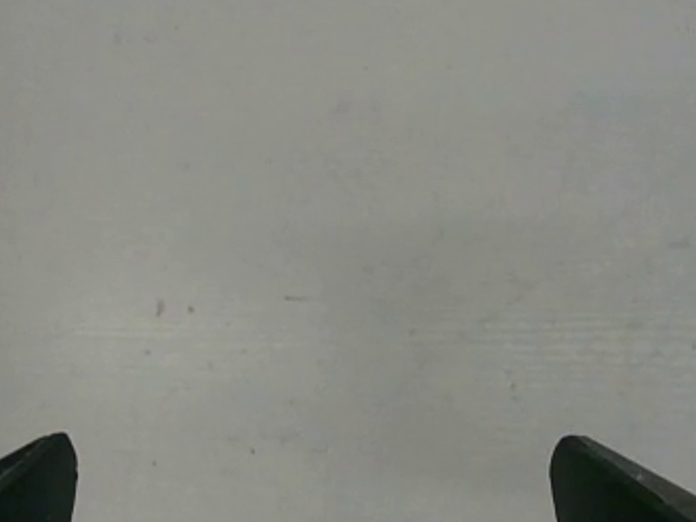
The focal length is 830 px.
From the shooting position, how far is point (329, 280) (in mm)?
345

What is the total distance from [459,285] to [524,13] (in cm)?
11.3

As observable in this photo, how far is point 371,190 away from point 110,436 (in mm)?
156

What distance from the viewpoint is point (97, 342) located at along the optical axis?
0.368 m

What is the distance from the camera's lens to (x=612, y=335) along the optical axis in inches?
12.23

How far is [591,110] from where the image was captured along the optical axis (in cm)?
33.2

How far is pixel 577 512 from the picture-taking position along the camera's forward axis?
0.438ft

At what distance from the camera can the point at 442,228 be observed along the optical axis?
1.106 feet

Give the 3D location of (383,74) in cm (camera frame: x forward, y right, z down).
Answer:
(35.9, 1.5, -7.7)

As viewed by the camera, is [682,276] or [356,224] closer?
[682,276]

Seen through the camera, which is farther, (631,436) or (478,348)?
(478,348)

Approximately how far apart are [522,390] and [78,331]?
0.198 m

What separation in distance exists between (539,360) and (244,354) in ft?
0.396

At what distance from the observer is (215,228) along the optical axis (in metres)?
0.364

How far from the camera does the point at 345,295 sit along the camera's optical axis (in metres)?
0.342

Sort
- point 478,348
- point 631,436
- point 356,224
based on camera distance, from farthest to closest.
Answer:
point 356,224 → point 478,348 → point 631,436

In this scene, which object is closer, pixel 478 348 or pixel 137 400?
pixel 478 348

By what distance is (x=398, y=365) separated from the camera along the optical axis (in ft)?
1.080

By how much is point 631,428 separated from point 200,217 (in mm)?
198

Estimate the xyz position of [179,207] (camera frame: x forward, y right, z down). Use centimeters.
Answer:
(37.1, -7.5, -2.3)

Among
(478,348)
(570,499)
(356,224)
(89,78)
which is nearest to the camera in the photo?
(570,499)

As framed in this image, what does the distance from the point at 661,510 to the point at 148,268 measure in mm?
297

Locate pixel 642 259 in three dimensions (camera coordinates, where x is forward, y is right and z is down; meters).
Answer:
(0.314, 0.110, 0.000)
